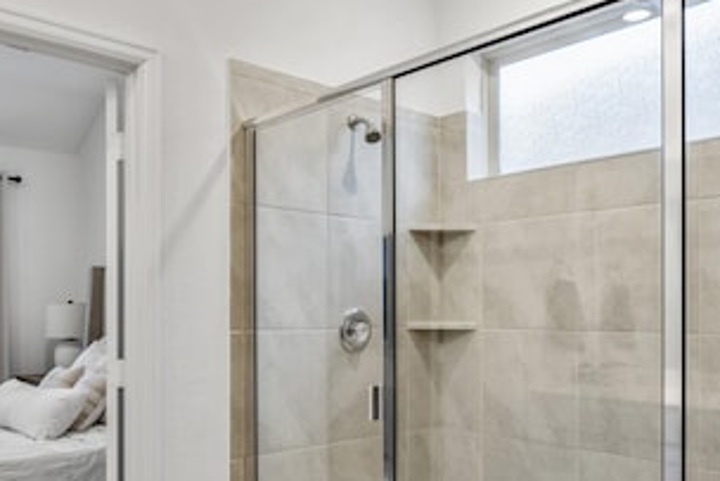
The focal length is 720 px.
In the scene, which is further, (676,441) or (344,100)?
(344,100)

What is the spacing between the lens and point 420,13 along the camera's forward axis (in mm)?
3196

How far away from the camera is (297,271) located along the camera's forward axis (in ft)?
7.98

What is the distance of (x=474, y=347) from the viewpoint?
104 inches

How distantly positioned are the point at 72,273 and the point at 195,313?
374 cm

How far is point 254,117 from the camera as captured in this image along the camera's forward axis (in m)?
2.49

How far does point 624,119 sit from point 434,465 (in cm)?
128

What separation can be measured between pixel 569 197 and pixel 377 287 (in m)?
0.75

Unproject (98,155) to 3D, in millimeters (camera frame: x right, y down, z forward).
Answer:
(-1947, -613, 5466)

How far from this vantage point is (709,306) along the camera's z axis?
156 centimetres

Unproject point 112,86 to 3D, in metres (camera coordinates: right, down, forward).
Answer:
(-0.79, -0.48, 2.36)

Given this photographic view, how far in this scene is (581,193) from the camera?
2.45 meters

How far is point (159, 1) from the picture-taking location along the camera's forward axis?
90.6 inches

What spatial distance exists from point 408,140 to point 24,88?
339 cm

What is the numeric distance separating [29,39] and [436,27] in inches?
69.8

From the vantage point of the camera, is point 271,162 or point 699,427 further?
point 271,162

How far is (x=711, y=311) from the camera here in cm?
158

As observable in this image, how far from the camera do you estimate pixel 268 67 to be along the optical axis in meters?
2.57

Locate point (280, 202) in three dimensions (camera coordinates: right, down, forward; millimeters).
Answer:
(-266, -118, 2443)

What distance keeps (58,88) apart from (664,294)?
173 inches

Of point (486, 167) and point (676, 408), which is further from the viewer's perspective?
point (486, 167)

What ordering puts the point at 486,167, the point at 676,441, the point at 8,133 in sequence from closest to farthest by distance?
the point at 676,441 → the point at 486,167 → the point at 8,133

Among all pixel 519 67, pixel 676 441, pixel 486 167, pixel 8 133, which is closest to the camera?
pixel 676 441
